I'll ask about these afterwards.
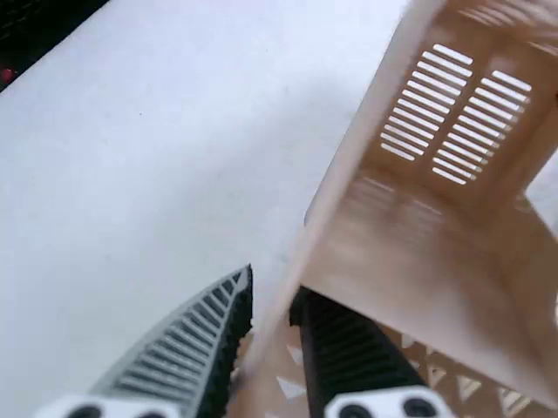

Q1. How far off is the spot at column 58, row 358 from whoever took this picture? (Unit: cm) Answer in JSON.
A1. {"answer_cm": 31.7}

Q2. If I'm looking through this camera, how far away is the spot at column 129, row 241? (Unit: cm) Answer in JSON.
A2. {"answer_cm": 31.5}

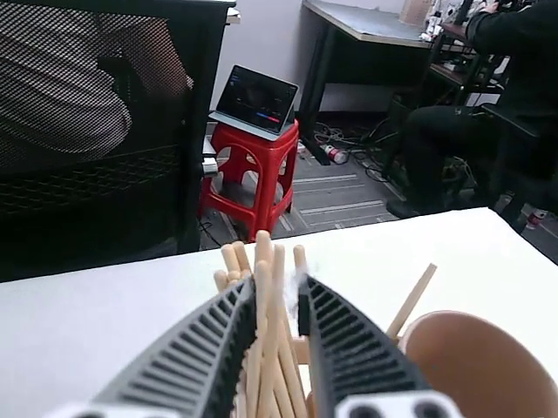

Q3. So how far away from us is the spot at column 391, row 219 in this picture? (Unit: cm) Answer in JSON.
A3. {"answer_cm": 182.4}

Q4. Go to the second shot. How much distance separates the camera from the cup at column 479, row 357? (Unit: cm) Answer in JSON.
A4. {"answer_cm": 20.7}

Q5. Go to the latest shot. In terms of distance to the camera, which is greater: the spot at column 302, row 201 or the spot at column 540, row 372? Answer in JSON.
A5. {"answer": "spot at column 302, row 201"}

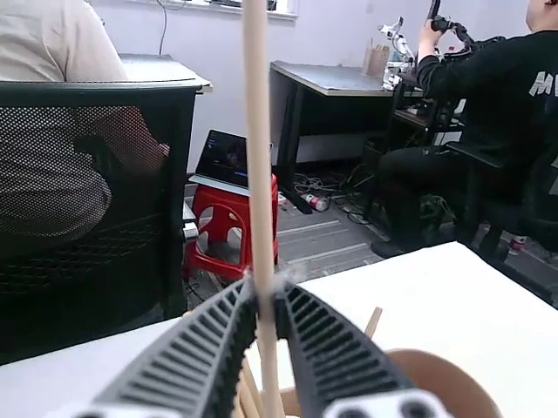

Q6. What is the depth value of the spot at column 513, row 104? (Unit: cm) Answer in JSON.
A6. {"answer_cm": 139.6}

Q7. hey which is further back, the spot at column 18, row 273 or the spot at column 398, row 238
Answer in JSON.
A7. {"answer": "spot at column 398, row 238"}

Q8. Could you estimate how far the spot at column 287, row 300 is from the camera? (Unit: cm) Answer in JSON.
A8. {"answer_cm": 11.4}

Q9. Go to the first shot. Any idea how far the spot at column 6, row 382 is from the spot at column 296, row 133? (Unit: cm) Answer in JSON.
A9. {"answer_cm": 31.4}

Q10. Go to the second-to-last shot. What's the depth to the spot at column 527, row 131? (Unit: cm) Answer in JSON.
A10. {"answer_cm": 133.4}

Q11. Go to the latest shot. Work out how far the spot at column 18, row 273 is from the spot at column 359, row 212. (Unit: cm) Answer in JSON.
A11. {"answer_cm": 185.8}

